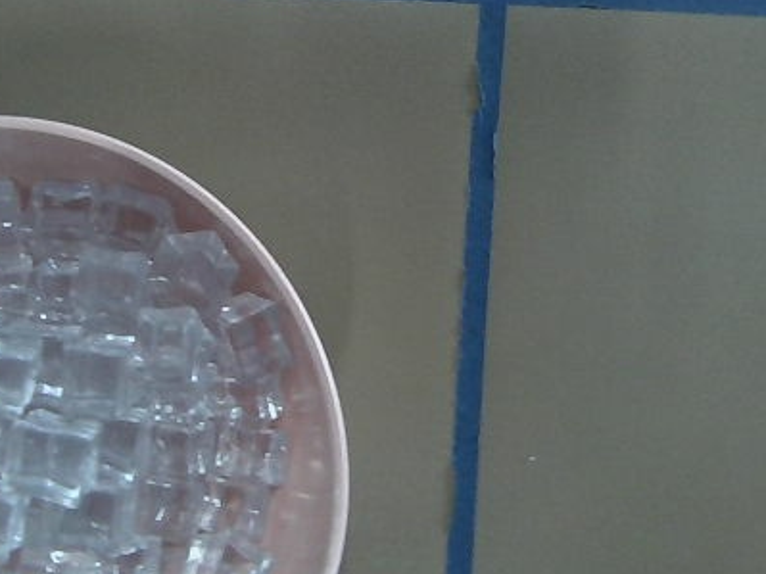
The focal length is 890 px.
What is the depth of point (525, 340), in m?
0.339
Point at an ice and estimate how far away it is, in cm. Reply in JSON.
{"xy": [50, 448], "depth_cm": 29.5}
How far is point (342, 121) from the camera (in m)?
0.343
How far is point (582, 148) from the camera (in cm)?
33.7
